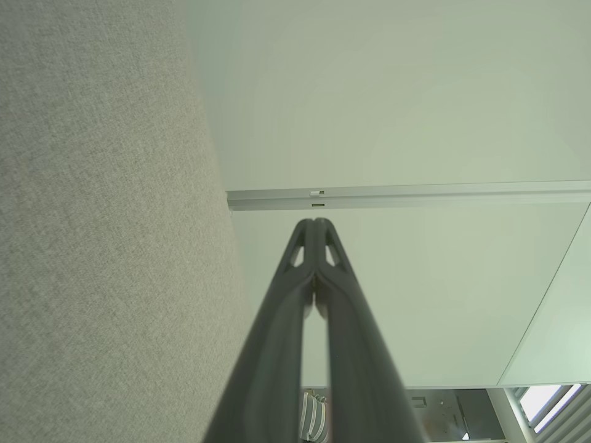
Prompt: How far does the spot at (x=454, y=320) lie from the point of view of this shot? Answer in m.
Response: approximately 0.920 m

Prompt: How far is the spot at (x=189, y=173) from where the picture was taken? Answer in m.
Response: approximately 0.299 m

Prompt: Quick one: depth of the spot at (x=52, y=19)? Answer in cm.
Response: approximately 15.0 cm

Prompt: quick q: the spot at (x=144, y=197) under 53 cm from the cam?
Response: yes

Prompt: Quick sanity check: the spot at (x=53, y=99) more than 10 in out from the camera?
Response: no

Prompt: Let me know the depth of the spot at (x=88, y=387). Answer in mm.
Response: approximately 173 mm

